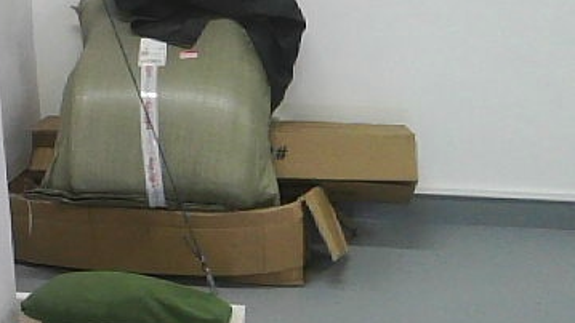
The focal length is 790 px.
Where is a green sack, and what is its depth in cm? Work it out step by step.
Position in the image: (77, 299)
Edges: (30, 294), (230, 311)
Apparent size = √((230 − 30)² + (311 − 294)²) = 201 px
Physical size ≈ 45.3 cm
Distance from the camera = focal length × physical size / apparent size = 790 × 45.3 / 201 = 178.0 cm
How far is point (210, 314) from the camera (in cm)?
176.8
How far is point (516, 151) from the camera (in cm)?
264.6
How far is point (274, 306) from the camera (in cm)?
216.1
